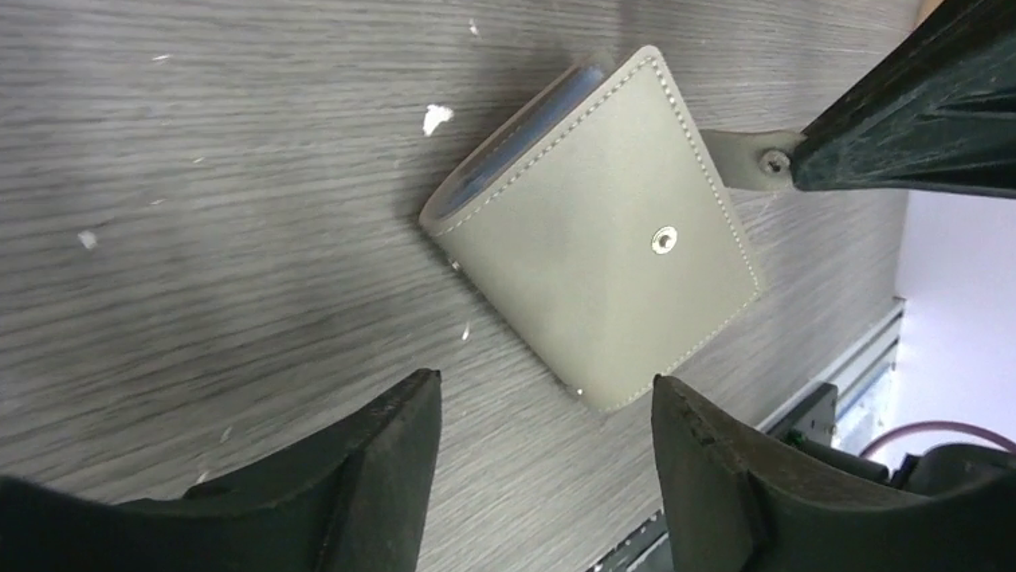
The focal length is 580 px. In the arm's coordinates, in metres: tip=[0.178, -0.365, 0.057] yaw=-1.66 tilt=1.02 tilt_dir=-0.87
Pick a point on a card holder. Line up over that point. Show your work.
Card holder: at (580, 218)
Spot straight below the gripper: (448, 357)
Gap right in the picture ≈ 0.022 m
Gap up in the picture ≈ 0.041 m
Picture right, in the arm's axes = (cos(yaw), sin(yaw)) = (cos(-1.66), sin(-1.66)) = (-0.089, -0.996)
Picture up, in the arm's axes = (-sin(yaw), cos(yaw)) = (0.996, -0.089)
Move = gap right · picture right + gap up · picture up = 0.022 · (-0.089, -0.996) + 0.041 · (0.996, -0.089) = (0.039, -0.026) m
Target = tip + move = (0.178, -0.365) + (0.039, -0.026) = (0.217, -0.391) m
Distance to move = √(0.039² + (-0.026)²) = 0.047 m
Already lined up (within 0.02 m)? 0.047 ≥ 0.02, so no
